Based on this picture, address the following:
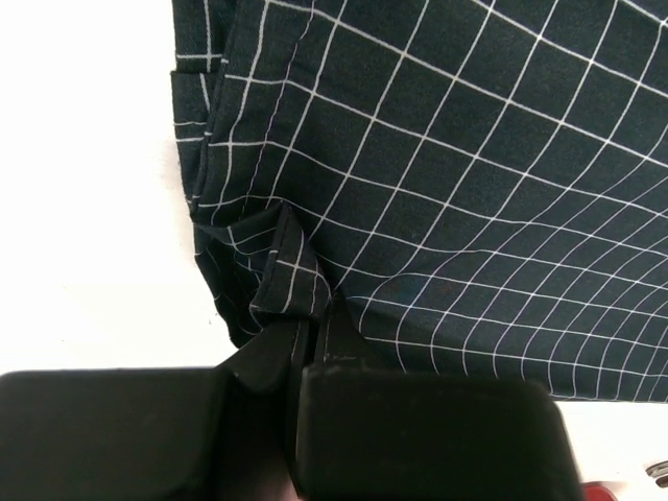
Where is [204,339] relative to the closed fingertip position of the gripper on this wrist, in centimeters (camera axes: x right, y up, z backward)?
(-4.3, -1.5, -0.4)

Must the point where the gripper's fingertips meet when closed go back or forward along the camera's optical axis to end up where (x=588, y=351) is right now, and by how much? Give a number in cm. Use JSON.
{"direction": "forward", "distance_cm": 6.2}

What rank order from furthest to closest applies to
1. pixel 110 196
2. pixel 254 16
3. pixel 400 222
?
pixel 400 222 → pixel 110 196 → pixel 254 16

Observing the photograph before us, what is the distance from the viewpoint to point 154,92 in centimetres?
9.8

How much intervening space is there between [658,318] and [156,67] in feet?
0.809

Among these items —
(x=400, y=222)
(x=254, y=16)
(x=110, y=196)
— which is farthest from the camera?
(x=400, y=222)

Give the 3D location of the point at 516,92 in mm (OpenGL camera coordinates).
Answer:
(53, 47, -118)

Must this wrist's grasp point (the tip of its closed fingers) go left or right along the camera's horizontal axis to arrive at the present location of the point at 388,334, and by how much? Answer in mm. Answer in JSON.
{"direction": "right", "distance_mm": 29}

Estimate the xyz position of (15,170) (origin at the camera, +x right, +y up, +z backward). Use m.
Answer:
(-0.081, 0.021, -0.103)

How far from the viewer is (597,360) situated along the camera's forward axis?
216mm

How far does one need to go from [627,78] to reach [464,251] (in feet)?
0.235

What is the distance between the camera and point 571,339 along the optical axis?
0.668 feet

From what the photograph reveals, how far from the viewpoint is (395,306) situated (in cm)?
16.3

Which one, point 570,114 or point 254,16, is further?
point 570,114

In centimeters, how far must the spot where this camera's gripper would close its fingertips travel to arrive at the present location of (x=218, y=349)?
4.5

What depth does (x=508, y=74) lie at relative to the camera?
4.51 inches

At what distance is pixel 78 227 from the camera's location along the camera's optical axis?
0.116 m

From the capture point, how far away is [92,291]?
0.427 feet

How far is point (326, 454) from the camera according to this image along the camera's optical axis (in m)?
0.030

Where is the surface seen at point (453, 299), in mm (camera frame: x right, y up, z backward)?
(49, -18, -169)

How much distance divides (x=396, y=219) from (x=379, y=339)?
0.058 meters

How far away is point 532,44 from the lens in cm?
11.1

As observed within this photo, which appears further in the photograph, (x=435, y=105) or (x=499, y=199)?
(x=499, y=199)

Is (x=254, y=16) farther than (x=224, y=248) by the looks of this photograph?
No

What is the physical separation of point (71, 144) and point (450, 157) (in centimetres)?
10.5

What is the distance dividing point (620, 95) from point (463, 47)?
0.057 metres

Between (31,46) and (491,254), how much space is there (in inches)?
5.89
